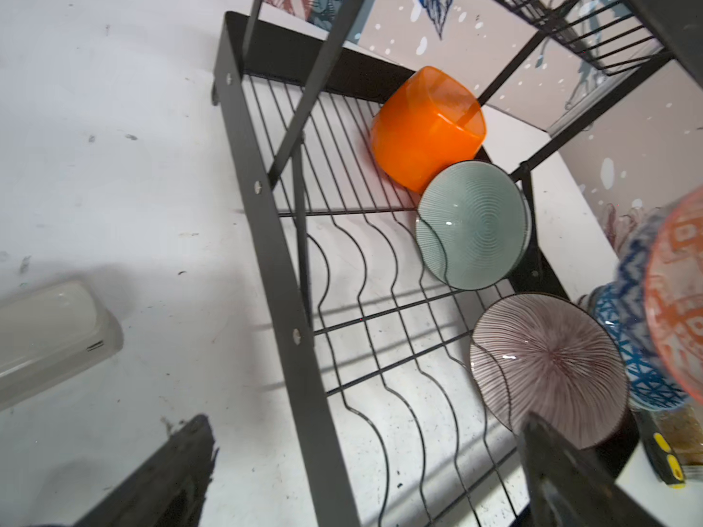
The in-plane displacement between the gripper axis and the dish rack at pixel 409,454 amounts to 3.4 centimetres right and 14.7 centimetres down.
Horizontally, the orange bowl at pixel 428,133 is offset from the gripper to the right.
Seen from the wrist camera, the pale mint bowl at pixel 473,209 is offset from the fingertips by 10.9 centimetres right.
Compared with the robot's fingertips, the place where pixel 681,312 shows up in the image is higher.
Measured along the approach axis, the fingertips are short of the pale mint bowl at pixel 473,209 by 23.1 centimetres.
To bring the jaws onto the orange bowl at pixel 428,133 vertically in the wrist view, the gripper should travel 3.7 centimetres up.
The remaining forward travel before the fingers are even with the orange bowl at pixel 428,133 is 25.7 centimetres.
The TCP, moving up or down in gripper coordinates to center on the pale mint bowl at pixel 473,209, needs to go 2.5 centimetres down.
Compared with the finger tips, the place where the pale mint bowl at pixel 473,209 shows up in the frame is higher.
